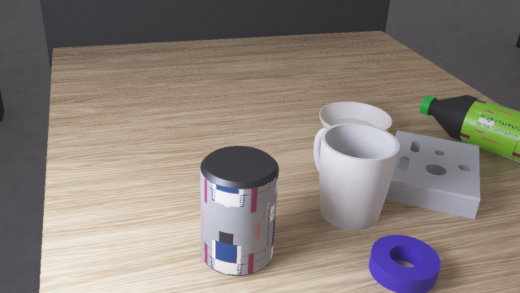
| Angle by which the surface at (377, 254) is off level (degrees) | 1 deg |
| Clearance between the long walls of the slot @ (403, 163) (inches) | 0.5 in |
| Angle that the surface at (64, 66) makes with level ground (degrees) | 0 deg |
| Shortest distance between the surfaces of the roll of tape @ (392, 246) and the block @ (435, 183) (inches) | 3.5 in |
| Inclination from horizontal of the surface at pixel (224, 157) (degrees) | 0 deg |
